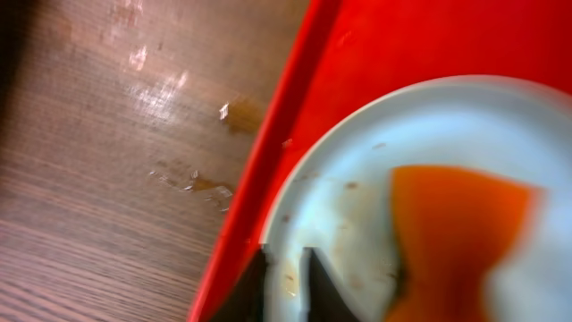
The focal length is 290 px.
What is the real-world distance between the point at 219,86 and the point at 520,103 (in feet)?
0.49

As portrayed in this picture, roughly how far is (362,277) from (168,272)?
9.9 cm

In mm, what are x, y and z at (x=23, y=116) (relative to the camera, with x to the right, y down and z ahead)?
(-134, -23, 146)

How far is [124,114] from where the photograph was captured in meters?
0.15

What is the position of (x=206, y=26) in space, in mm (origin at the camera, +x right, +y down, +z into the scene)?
(-41, -69, 147)

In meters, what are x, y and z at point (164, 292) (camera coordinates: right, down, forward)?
(-0.064, 0.068, 0.151)

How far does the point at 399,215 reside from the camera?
0.472 ft

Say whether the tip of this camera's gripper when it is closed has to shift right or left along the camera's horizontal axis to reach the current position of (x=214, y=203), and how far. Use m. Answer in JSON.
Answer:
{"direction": "left", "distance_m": 0.036}

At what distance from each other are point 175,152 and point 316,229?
0.267 ft

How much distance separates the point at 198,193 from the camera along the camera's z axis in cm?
15.0

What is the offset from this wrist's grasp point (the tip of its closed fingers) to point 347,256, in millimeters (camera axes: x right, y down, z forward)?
(31, 13, 48)

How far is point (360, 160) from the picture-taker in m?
0.14

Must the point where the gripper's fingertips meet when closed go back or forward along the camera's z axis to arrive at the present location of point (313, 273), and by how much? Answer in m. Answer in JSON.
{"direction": "back", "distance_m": 0.021}

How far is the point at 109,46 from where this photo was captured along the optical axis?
0.480 ft

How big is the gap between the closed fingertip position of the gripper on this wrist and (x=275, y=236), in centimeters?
4.9

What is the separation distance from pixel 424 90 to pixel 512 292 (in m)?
0.11

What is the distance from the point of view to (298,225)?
0.14 m

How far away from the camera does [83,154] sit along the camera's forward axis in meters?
0.15

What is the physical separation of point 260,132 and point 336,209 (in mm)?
54

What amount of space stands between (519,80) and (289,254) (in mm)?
149

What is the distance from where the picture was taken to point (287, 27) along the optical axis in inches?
5.84

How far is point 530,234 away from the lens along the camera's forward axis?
14.6 centimetres
